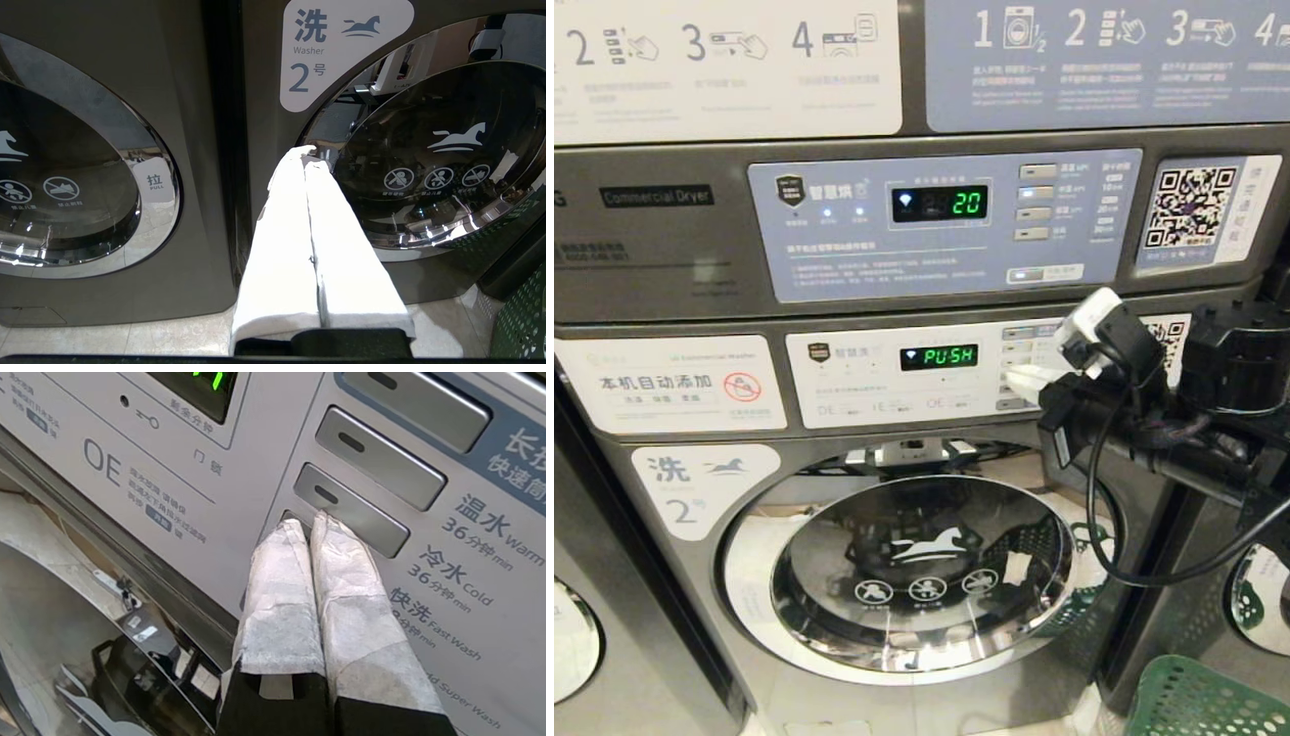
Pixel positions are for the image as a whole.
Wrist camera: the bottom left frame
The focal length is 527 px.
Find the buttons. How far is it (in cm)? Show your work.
Location: (351, 508)
Opposite edges: (299, 474), (402, 547)
Size in pixels = √((402 − 299)² + (547 − 474)²) = 126 px
True size ≈ 3.0 cm
Depth = focal length × true size / size in pixels = 527 × 3.0 / 126 = 12.5 cm
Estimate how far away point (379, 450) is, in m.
0.113
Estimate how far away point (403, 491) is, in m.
0.115
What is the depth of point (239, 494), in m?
0.142
